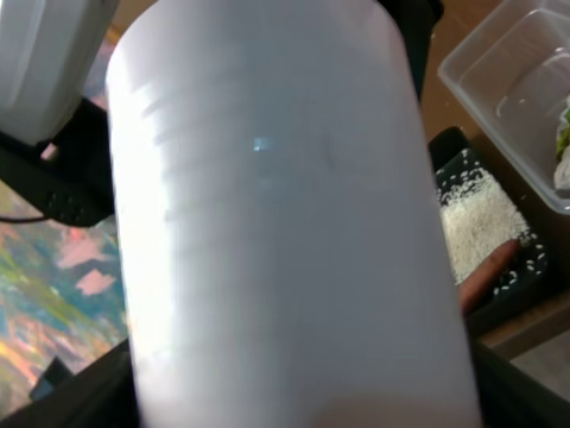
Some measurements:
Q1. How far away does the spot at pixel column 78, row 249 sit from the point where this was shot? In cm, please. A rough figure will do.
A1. It's roughly 120 cm from the lens.

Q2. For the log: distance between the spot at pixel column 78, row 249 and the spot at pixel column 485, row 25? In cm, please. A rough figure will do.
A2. Roughly 120 cm.

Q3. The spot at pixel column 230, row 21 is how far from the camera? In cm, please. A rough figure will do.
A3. It's 6 cm away.

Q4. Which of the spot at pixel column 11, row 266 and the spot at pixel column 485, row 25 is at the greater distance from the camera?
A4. Probably the spot at pixel column 11, row 266.

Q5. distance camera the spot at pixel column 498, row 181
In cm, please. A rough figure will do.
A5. That's 46 cm.

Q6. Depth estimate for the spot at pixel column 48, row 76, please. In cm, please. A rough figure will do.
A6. About 25 cm from the camera.

